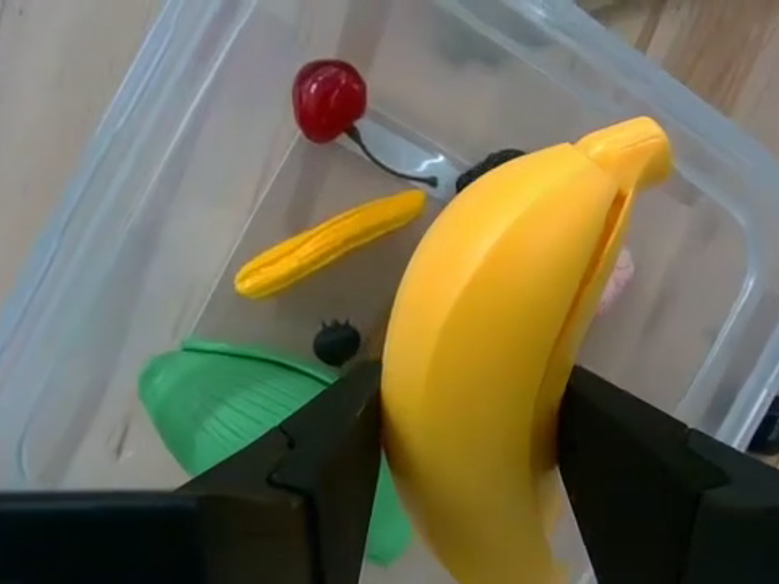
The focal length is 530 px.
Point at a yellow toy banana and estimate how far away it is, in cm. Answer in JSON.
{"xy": [512, 261], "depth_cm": 7.5}
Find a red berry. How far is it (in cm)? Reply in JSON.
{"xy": [328, 81], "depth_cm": 15.1}
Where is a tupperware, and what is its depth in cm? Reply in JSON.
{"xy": [505, 73], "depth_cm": 18.3}
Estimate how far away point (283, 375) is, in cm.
14.9
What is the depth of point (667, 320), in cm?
20.8
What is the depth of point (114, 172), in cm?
16.3
